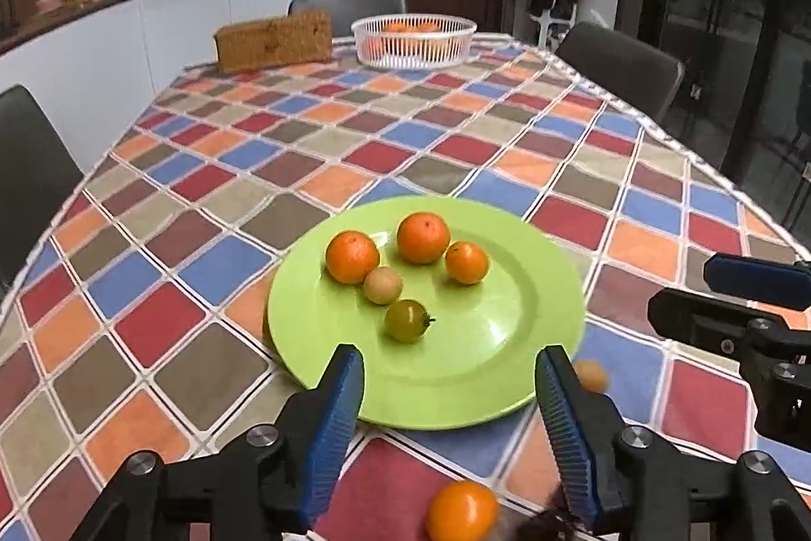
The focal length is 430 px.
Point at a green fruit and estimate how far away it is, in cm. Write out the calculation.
Location: (405, 321)
Edge pixels: (390, 336), (422, 304)
Size in the image = √((422 − 390)² + (336 − 304)²) = 45 px
Actual size ≈ 2.7 cm
Depth = focal length × actual size / size in the image = 430 × 2.7 / 45 = 25.8 cm
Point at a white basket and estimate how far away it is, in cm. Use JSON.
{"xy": [436, 50], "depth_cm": 75.5}
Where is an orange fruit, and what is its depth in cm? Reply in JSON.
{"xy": [463, 511], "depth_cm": 16.5}
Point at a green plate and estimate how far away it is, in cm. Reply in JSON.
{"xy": [467, 371], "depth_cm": 24.9}
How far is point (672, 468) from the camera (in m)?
0.07
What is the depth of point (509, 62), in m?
0.84
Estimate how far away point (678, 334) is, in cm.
13.1
